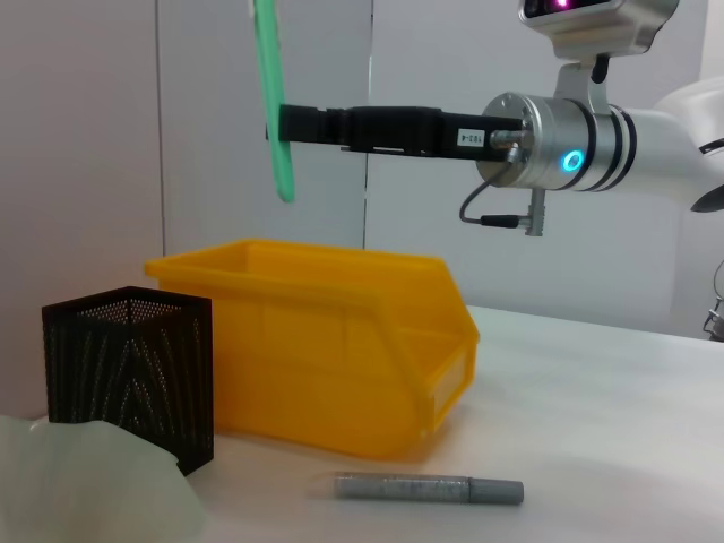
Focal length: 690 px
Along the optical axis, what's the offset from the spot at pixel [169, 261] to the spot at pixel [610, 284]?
34.4 cm
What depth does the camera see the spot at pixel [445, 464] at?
46.7 cm
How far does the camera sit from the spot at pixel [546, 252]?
87.4 cm
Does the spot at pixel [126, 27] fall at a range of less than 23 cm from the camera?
nope
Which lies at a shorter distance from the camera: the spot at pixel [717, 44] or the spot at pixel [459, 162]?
the spot at pixel [459, 162]
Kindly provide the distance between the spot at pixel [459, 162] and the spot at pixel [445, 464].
51.5 cm
